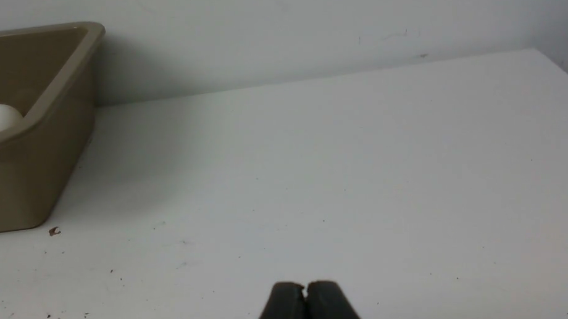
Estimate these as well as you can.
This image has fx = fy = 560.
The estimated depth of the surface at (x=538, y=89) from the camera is 518 millimeters.
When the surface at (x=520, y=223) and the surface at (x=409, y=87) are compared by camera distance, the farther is the surface at (x=409, y=87).
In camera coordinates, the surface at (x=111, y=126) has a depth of 546 millimeters.
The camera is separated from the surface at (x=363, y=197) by 406 millimeters.
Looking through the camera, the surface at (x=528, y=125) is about 465 millimeters away.
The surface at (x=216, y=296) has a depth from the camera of 339 millimeters.
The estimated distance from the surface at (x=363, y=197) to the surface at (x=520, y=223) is 106 millimeters.
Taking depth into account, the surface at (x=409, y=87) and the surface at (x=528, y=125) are 123 millimeters apart.
